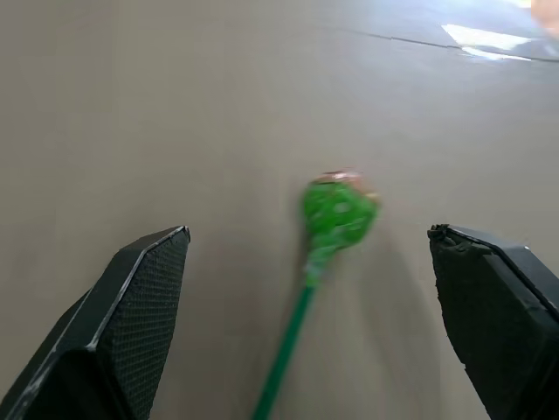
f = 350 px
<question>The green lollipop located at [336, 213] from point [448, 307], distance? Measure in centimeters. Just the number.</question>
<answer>4.4</answer>
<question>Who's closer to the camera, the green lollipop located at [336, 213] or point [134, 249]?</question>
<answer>point [134, 249]</answer>
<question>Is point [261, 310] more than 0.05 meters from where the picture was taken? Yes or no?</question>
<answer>yes</answer>
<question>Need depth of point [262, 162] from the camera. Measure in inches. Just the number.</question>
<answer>5.7</answer>
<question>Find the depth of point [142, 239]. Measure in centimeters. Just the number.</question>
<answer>8.8</answer>
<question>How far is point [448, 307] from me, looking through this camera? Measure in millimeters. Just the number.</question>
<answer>88</answer>
